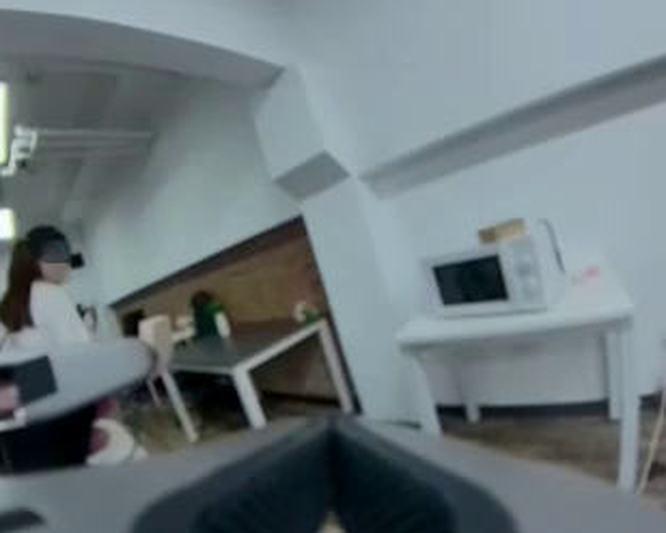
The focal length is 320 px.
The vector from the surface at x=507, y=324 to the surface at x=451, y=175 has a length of 0.82 m.
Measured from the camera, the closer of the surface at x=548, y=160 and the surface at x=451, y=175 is the surface at x=548, y=160.
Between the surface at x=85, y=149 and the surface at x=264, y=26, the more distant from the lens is the surface at x=85, y=149.
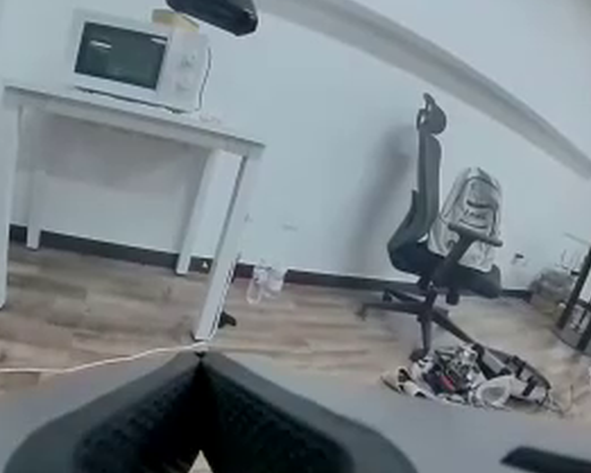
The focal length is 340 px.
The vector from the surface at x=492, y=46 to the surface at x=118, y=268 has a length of 2.50 m.
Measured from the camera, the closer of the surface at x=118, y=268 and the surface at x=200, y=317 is the surface at x=200, y=317.
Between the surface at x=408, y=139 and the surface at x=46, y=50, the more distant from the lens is the surface at x=408, y=139.
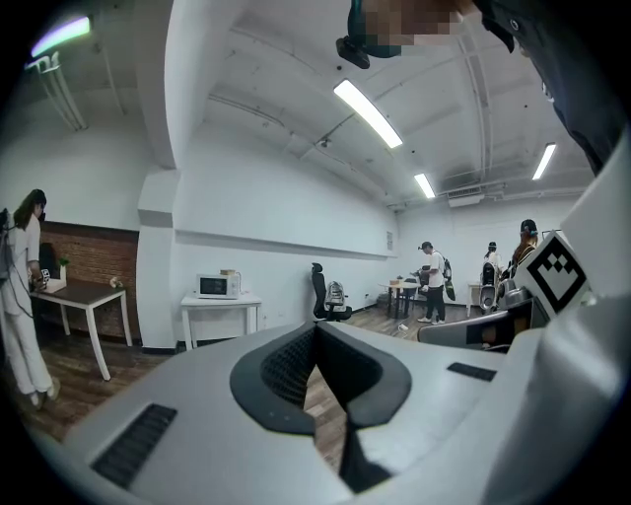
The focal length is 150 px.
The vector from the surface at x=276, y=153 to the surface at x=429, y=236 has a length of 4.73 m.
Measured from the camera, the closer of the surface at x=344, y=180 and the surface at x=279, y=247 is the surface at x=279, y=247.
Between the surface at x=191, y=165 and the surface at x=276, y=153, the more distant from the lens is the surface at x=276, y=153.
